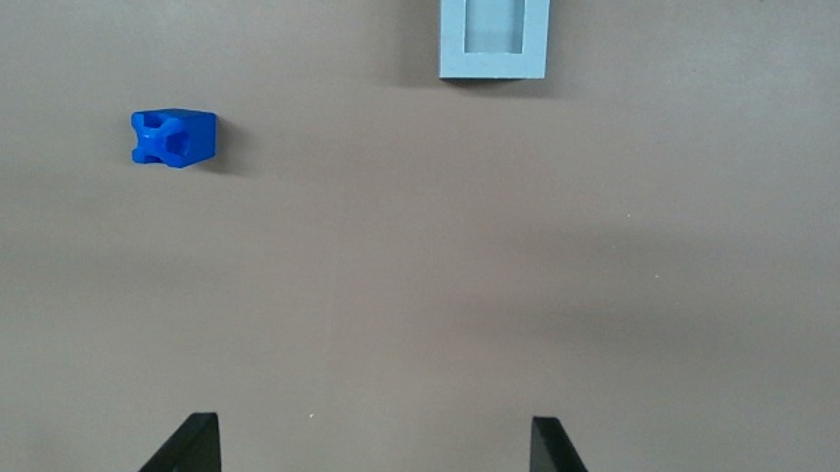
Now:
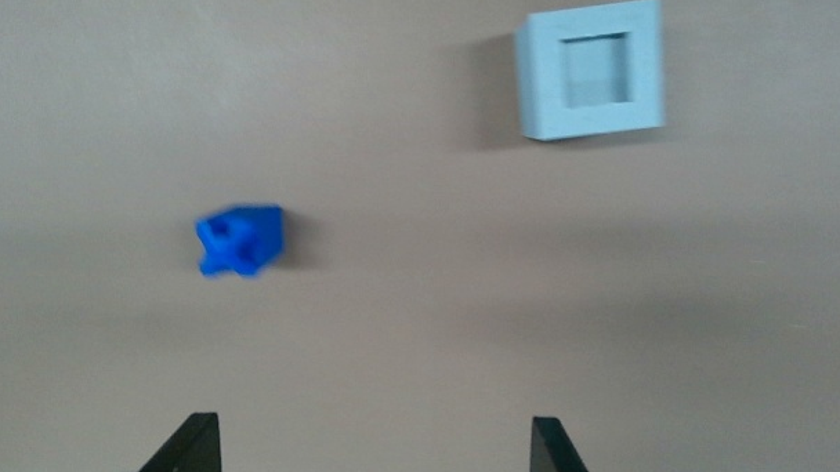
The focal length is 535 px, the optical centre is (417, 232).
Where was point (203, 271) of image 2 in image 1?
[135, 160]
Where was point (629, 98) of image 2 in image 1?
[520, 50]
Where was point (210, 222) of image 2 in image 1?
[145, 117]
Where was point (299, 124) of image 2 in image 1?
[239, 40]
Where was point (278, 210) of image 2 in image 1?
[213, 116]
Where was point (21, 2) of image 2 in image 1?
out of view
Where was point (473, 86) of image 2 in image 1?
[397, 26]
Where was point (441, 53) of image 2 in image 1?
out of view
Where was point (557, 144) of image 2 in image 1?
[466, 88]
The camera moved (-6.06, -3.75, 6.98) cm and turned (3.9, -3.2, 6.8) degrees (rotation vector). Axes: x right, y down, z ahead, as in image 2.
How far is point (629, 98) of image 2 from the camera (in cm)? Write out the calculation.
Same point in image 1: (520, 50)
Lens distortion: small
Without the rotation = (520, 50) rotated by (-3.9, 3.2, -6.8) degrees = (529, 75)
Disparity in x = 529 - 629 = -100 px
Pixels from centre = 529 - 417 = 112 px
Depth = (focal length * move right - pixels from centre * move ahead) / disparity = (535 * (-6.06) - 112 * 6.98) / (-100) = (-3242.1 - 781.76) / (-100) = -4023.86 / (-100) = 40.2 cm
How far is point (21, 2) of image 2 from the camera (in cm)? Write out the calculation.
Same point in image 1: out of view, so can't triangulate
Depth by eye: about 45.7 cm
